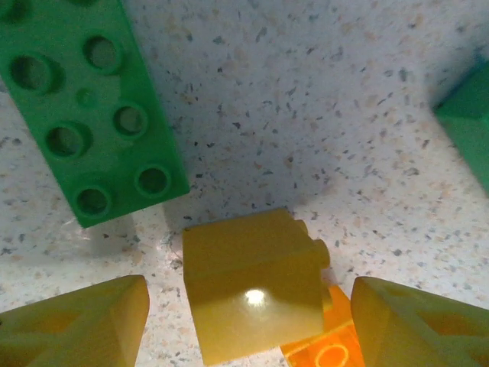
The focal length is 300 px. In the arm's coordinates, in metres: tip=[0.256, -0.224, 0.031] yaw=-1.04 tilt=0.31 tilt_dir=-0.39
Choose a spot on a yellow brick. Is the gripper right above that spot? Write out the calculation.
Yellow brick: pixel (252, 283)
Spot straight below the gripper: (248, 292)
Gap right in the picture ≈ 0.000 m
Gap up in the picture ≈ 0.009 m
Picture right, in the arm's axes = (cos(yaw), sin(yaw)) = (cos(-1.04), sin(-1.04)) = (0.506, -0.862)
Picture up, in the arm's axes = (-sin(yaw), cos(yaw)) = (0.862, 0.506)
Move = gap right × picture right + gap up × picture up = 0.000 × (0.506, -0.862) + 0.009 × (0.862, 0.506) = (0.008, 0.005) m
Target = tip + move = (0.256, -0.224) + (0.008, 0.005) = (0.264, -0.219) m
Length of the move = √(0.008² + 0.005²) = 0.009 m
Lined up (within 0.02 m)? 0.009 < 0.02, so yes
